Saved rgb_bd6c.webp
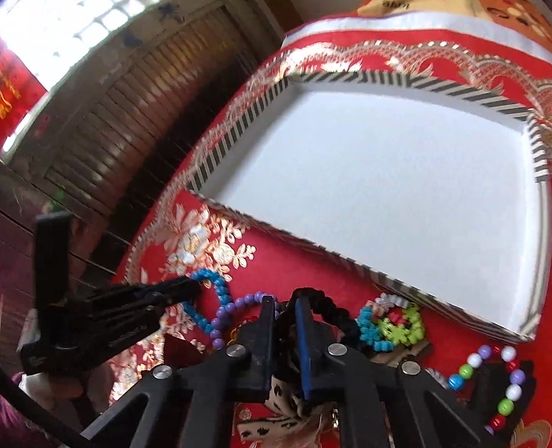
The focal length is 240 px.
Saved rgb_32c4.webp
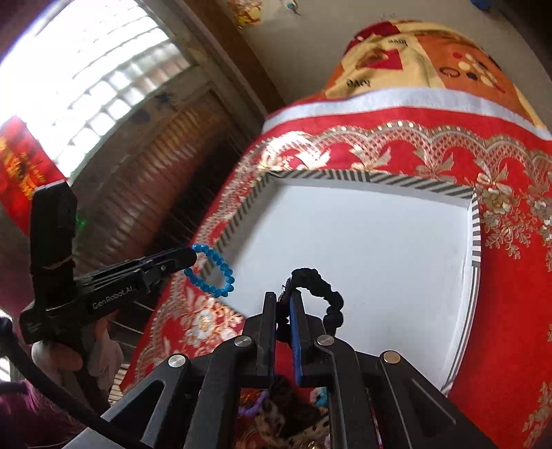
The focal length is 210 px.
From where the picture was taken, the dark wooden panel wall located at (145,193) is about 43.7cm away.
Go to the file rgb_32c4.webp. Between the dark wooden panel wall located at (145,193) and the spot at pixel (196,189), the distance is 15.4cm.
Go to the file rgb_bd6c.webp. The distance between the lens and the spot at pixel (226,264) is 22.5cm.
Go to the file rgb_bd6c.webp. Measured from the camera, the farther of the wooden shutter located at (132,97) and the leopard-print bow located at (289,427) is the wooden shutter.
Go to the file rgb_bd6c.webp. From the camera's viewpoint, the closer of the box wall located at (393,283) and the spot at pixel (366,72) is the box wall located at (393,283).
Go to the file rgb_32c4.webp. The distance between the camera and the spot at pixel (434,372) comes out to 13.1cm.
